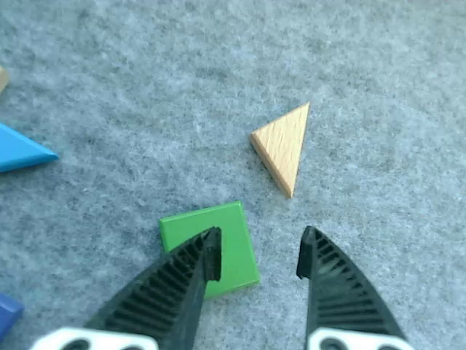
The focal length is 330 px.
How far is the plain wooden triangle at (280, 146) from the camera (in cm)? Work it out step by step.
Physical size ≈ 2.3 cm
Opposite edges: (251, 141), (301, 150)
Apparent size = sqrt((301 - 251)^2 + (150 - 141)^2) = 51 px
Depth = focal length * physical size / apparent size = 330 * 2.3 / 51 = 14.9 cm
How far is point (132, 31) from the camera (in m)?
0.156
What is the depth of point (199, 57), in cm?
16.0
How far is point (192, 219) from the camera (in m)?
0.136
